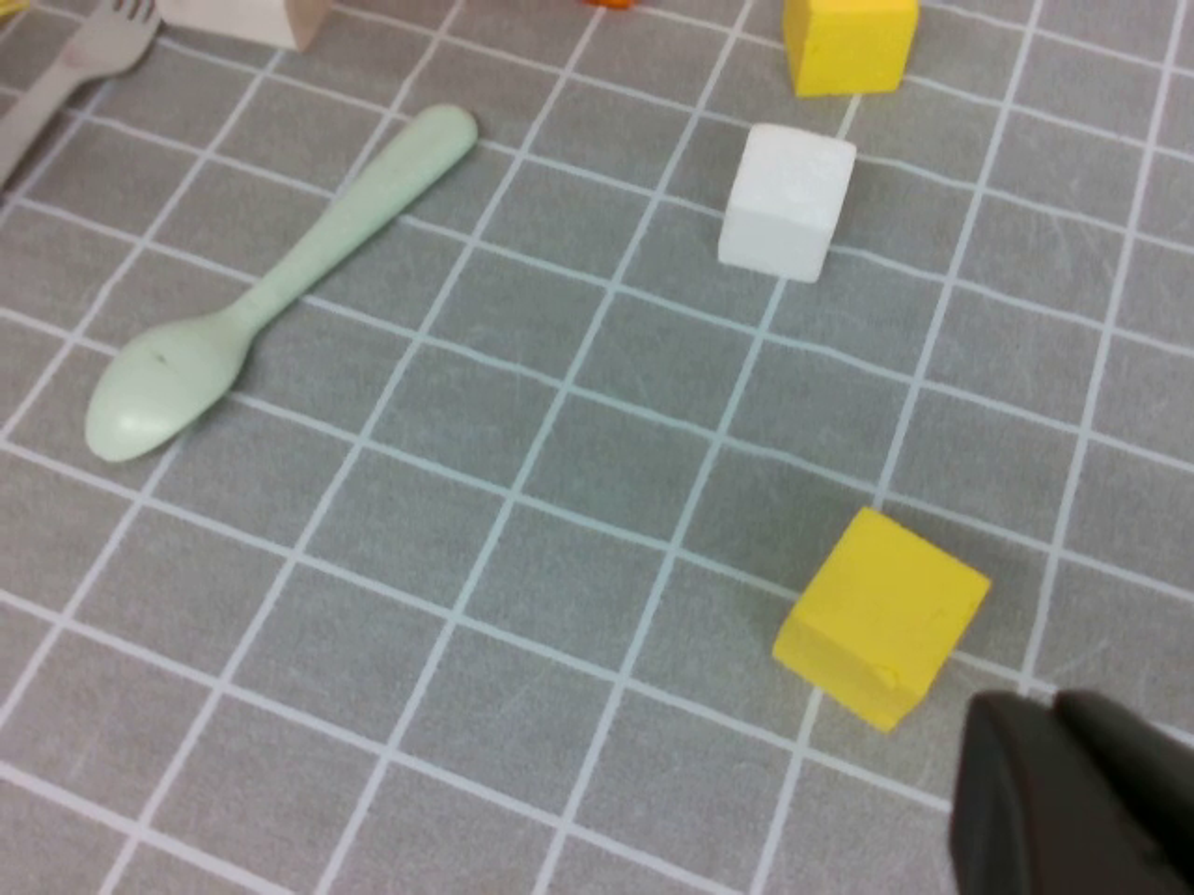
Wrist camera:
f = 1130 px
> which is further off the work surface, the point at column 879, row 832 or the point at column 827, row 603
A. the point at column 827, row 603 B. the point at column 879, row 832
A
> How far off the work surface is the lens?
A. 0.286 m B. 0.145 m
A
